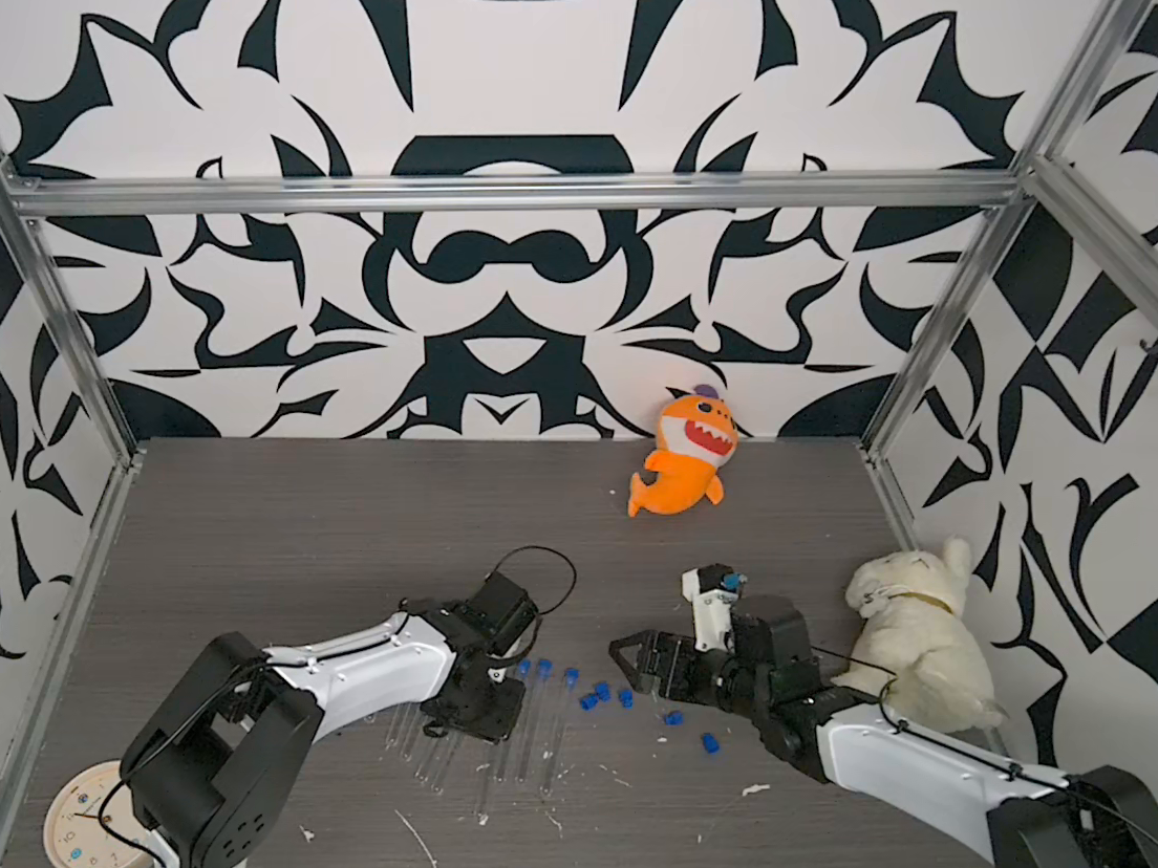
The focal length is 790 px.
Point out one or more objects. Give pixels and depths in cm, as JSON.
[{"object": "orange shark plush toy", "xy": [695, 434], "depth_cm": 114.2}]
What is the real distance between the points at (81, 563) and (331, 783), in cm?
54.4
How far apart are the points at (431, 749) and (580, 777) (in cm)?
17.2
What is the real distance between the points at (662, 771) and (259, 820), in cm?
54.7
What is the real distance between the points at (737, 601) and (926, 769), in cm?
23.2
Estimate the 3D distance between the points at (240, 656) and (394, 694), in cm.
12.8
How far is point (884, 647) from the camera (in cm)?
88.7
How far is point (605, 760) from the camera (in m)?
0.915
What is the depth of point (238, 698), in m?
0.541
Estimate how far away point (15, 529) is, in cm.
100.2
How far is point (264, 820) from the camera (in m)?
0.510
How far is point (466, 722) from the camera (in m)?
0.835
